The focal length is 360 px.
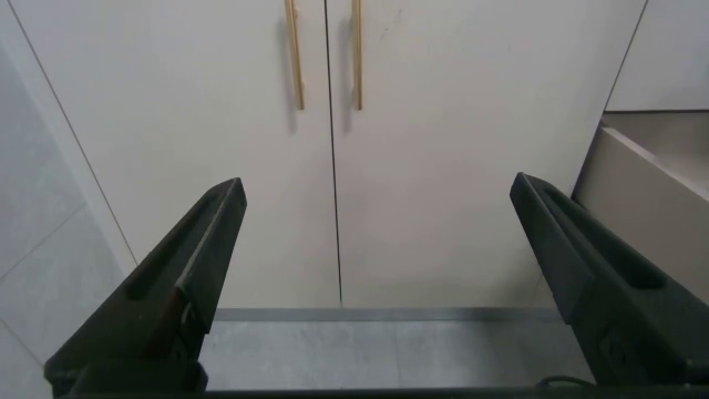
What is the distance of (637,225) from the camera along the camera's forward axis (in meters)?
0.494

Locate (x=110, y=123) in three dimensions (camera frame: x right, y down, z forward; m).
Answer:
(-0.368, -0.121, 0.531)

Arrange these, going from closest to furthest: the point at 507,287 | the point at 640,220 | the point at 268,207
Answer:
the point at 640,220 < the point at 268,207 < the point at 507,287

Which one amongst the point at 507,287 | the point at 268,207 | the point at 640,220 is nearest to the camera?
the point at 640,220

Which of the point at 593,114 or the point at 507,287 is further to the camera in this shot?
the point at 507,287

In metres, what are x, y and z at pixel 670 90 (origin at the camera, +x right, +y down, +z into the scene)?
(0.454, -0.165, 0.516)

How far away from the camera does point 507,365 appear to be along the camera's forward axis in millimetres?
765

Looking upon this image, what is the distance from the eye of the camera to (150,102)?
0.515 meters

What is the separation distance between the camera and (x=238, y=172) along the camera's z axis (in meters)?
0.579

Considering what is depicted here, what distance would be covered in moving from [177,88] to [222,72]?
0.230ft

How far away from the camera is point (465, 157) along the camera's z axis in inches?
22.51

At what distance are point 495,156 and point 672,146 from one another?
0.285 m

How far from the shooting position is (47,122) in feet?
1.742

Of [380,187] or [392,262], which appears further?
[392,262]

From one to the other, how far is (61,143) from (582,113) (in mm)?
795

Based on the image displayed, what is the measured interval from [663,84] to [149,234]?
2.808ft

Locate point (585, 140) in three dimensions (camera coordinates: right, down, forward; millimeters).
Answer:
(356, -100, 557)

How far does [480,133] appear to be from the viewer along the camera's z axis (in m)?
0.549

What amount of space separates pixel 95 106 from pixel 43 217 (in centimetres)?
18.7

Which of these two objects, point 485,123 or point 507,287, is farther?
point 507,287

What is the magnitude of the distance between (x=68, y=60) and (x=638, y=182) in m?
0.795

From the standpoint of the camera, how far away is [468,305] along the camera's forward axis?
0.767 metres

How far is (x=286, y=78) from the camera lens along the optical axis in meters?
0.498
